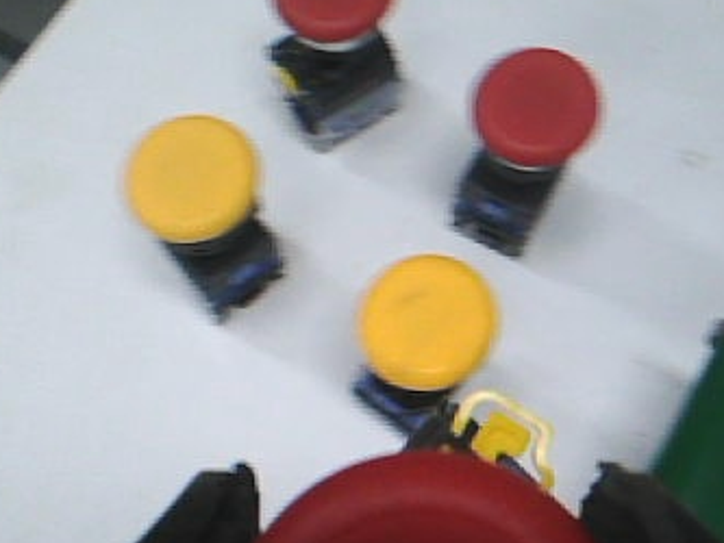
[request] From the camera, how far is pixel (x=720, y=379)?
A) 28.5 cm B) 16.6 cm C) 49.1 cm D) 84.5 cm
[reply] A
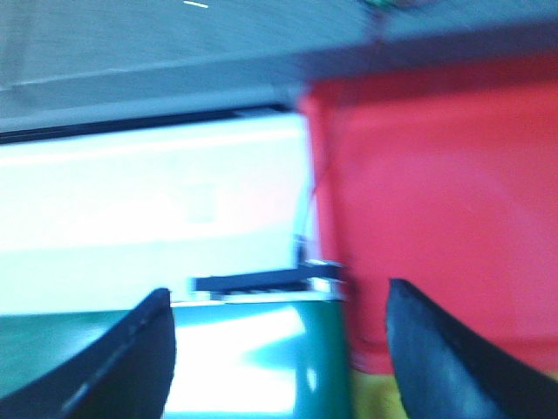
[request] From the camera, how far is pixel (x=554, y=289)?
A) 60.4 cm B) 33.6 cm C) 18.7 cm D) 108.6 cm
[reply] B
